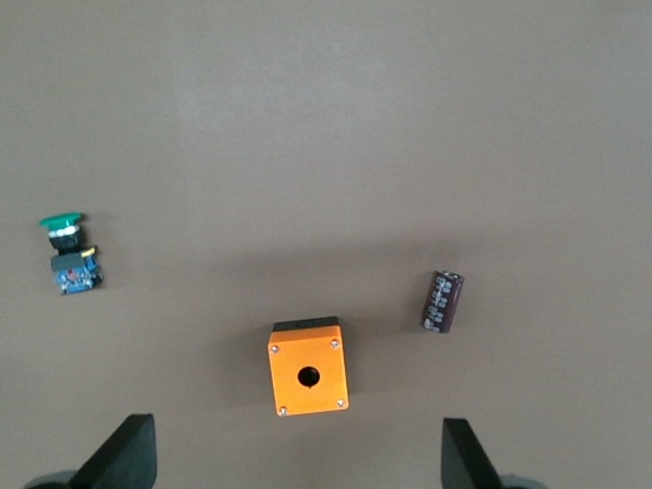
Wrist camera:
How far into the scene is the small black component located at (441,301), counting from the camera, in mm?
509 mm or so.
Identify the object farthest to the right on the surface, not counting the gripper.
A dark cylinder with pale printed markings, resembling a capacitor.
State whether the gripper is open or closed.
The gripper is open, with its two fingers spread apart.
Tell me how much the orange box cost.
I can't tell what the orange box cost from a photo.
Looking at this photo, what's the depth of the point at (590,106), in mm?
Close to 501 mm.
